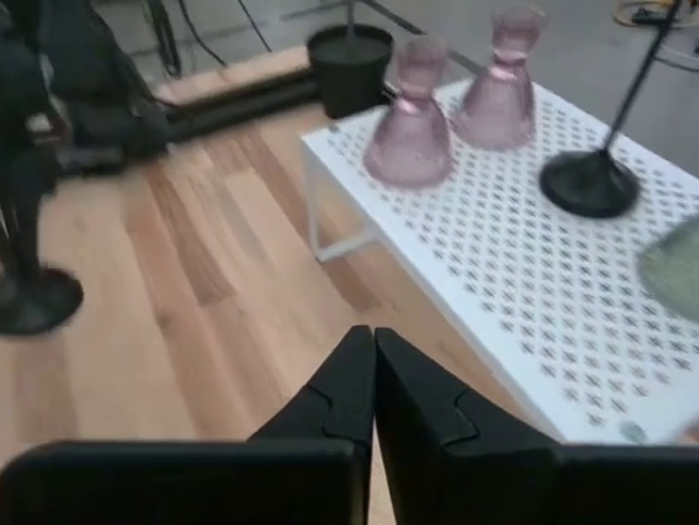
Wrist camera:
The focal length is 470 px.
Query: The surface at x=533, y=378 and the surface at x=372, y=280: distance? Use a full sentence.
Result: The distance separating the surface at x=533, y=378 and the surface at x=372, y=280 is roughly 0.261 meters.
Query: Which sits in front relative to the camera, the surface at x=631, y=126 or the surface at x=386, y=196? Use a full sentence.
Result: Of the surface at x=631, y=126 and the surface at x=386, y=196, the shallower in depth is the surface at x=386, y=196.
Query: Which of the surface at x=179, y=245 or the surface at x=632, y=292 is the shorter distance from the camera? Use a full sentence.
Result: Of the surface at x=179, y=245 and the surface at x=632, y=292, the shallower in depth is the surface at x=632, y=292.
Query: How far into the scene is the surface at x=372, y=280, counting from the camera? Use a full sentence.
Result: The depth of the surface at x=372, y=280 is 0.502 meters.
Query: Say whether the surface at x=155, y=247 sits closer to the lens than the surface at x=533, y=378 does. (Y/N)
Result: N
